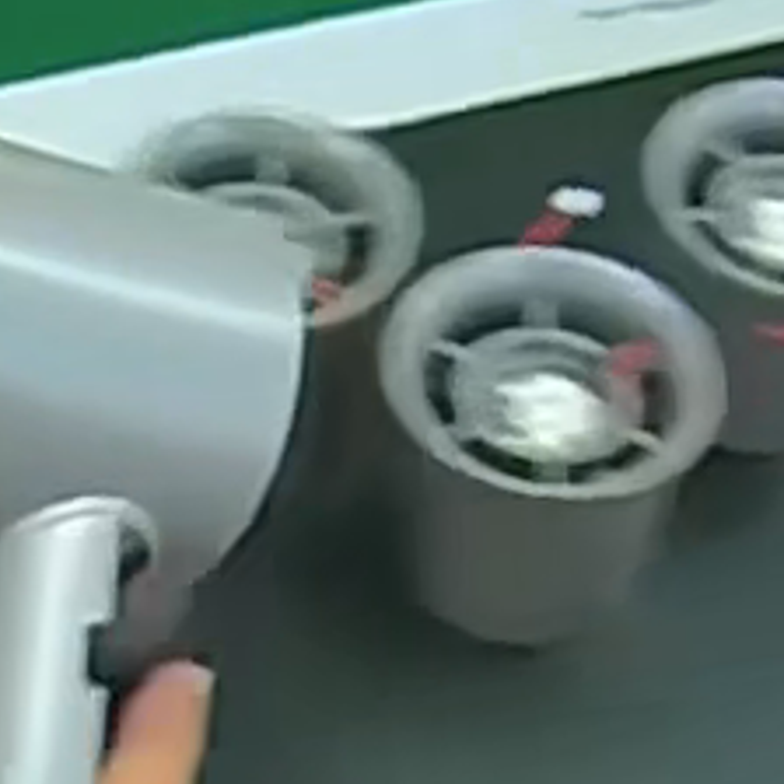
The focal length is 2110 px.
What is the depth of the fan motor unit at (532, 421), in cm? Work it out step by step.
Edges: (547, 247), (547, 647)
True size ≈ 7.4 cm
Size in pixels = 647 - 247 = 400 px
Distance from the camera = focal length · true size / size in pixels = 2110 · 7.4 / 400 = 39.0 cm
